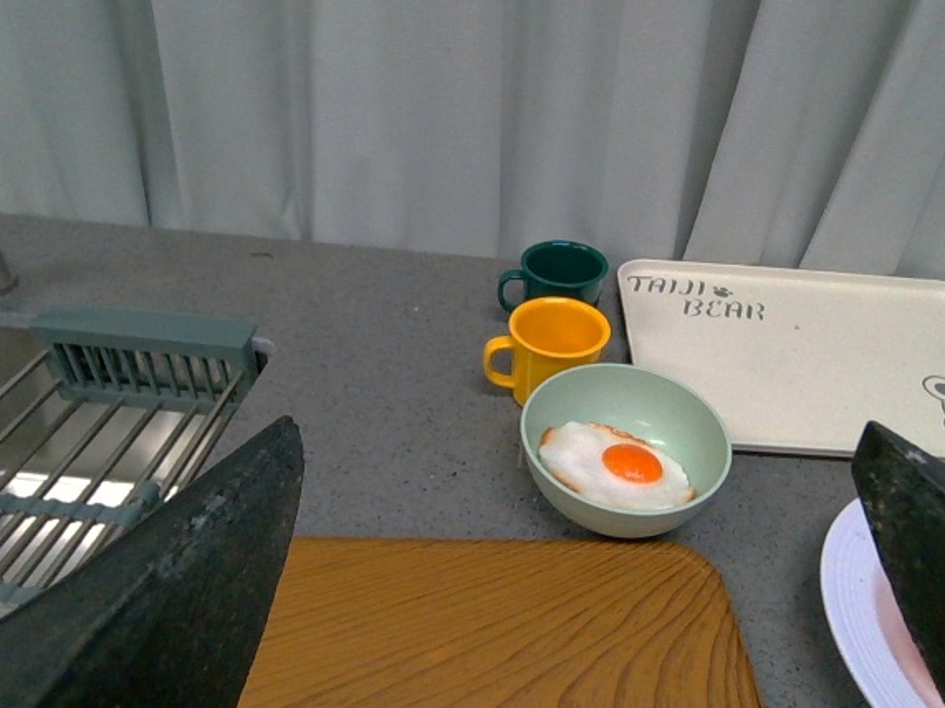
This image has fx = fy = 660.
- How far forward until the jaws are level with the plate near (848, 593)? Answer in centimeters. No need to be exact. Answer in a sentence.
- Moving straight along its axis, the tool tip reaches the level of the plate near (848, 593) after 16 centimeters.
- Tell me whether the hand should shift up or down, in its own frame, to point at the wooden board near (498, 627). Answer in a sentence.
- In gripper coordinates, the vertical direction toward the wooden board near (498, 627) is down.
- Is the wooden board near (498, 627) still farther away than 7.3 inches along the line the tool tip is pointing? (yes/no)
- No
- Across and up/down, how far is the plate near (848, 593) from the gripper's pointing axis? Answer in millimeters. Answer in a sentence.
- The in-plane displacement from the gripper axis to the plate near (848, 593) amounts to 178 millimeters to the right and 243 millimeters down.
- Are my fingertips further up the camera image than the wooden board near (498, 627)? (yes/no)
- Yes.
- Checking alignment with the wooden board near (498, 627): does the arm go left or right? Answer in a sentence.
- The wooden board near (498, 627) lies to the gripper's left.
